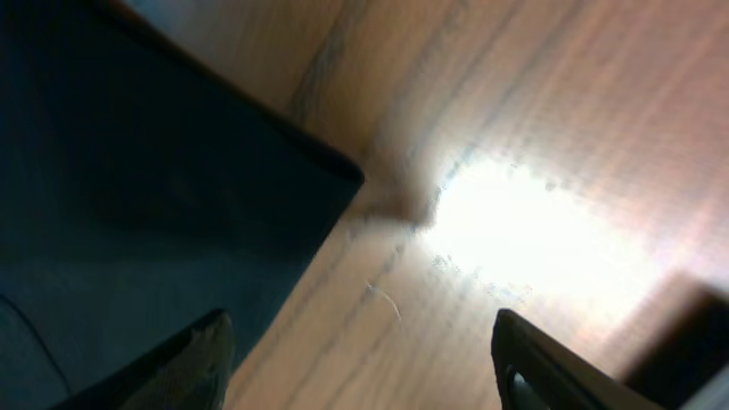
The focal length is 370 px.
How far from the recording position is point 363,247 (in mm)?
121

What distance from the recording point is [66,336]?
127 mm

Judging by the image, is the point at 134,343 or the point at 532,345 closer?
the point at 532,345

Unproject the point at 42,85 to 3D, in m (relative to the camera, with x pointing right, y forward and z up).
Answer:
(-0.084, 0.097, 0.031)

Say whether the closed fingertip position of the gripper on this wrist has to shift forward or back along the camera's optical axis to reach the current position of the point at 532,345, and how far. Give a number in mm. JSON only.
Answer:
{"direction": "back", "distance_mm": 21}

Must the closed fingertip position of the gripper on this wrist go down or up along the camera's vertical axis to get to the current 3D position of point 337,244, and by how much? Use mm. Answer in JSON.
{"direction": "up", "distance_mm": 22}

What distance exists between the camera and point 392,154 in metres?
0.109

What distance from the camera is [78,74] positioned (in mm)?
96

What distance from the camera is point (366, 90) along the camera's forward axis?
0.335 ft

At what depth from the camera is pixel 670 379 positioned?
0.501 ft

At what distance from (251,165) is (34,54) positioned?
0.060 m

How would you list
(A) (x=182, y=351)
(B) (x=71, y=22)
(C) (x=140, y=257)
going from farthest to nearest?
1. (C) (x=140, y=257)
2. (B) (x=71, y=22)
3. (A) (x=182, y=351)

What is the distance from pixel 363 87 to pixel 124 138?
2.70 inches

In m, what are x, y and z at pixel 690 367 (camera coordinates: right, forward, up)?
(0.135, 0.151, -0.067)

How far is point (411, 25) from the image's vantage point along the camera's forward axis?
9.6 cm

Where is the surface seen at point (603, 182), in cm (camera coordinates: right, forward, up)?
(7.7, 11.7, 0.7)

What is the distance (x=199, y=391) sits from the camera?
80 mm

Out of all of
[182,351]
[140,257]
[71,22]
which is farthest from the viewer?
[140,257]

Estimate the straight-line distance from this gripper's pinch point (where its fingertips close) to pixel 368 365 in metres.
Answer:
0.053

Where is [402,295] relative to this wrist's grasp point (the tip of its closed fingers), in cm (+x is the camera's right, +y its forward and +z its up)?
(1.5, 3.4, 0.3)

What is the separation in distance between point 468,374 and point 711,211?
10.2 cm

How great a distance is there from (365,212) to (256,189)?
0.111 feet

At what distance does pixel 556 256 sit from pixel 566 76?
60 mm

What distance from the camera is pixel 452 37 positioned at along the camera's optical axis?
3.86 inches

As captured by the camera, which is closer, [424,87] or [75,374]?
[424,87]

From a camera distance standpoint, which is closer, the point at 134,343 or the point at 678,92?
the point at 678,92

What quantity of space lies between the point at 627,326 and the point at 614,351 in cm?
1.3
